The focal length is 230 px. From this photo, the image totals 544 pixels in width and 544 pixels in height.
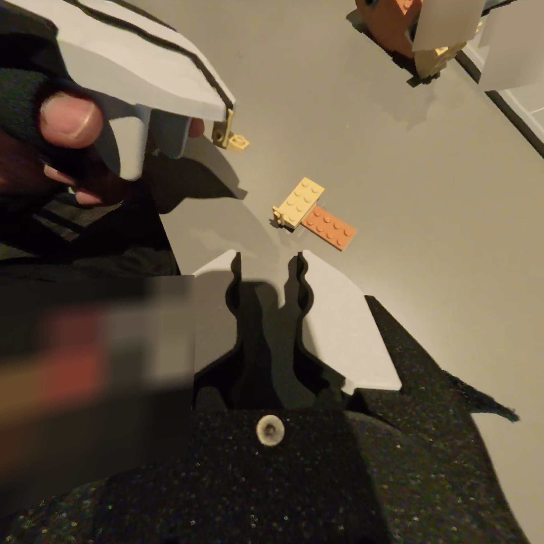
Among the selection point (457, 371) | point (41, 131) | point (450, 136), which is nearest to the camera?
point (41, 131)

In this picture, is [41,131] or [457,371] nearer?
[41,131]

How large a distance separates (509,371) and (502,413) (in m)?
0.022

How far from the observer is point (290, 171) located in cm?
17.0

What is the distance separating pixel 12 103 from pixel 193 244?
0.099m

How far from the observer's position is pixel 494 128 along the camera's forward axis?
0.163m

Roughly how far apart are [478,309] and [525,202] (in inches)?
3.06

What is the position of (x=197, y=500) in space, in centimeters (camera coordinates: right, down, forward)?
(-1.3, 4.0, 4.1)

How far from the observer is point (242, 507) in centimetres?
4.0

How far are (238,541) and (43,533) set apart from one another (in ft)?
0.108

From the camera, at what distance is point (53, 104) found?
0.089 meters

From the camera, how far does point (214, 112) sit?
94 mm

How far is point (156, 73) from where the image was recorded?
8.4cm

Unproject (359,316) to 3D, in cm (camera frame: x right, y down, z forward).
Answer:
(3.1, 1.6, 8.4)

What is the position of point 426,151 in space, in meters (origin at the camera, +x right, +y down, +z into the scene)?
(0.108, -0.084, 0.164)

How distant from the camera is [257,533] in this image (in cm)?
3.8

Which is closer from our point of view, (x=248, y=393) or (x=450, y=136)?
(x=248, y=393)

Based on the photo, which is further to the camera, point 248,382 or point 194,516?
point 248,382

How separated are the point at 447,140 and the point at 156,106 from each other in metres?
0.186

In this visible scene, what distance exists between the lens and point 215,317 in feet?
0.269

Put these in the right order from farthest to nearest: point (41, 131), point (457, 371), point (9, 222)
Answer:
point (9, 222)
point (457, 371)
point (41, 131)

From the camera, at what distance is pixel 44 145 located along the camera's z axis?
9.9 centimetres

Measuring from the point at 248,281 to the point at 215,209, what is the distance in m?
0.060
